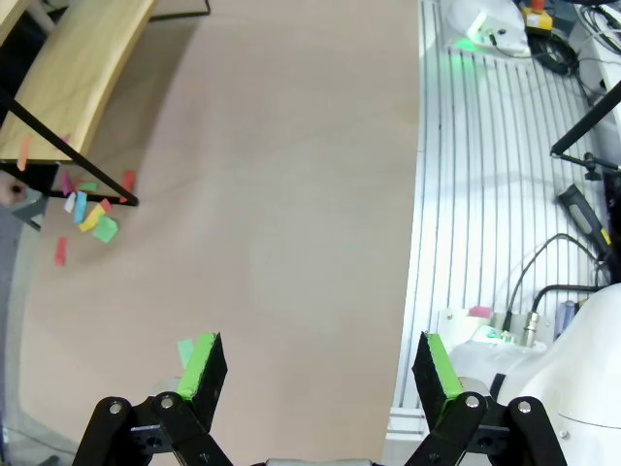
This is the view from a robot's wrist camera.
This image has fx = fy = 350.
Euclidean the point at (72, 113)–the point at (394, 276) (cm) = 46.2
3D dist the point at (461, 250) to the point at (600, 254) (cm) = 34.0
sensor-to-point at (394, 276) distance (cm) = 45.2
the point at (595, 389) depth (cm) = 20.7
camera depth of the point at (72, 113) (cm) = 33.8
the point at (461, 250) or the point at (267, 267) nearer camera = point at (267, 267)
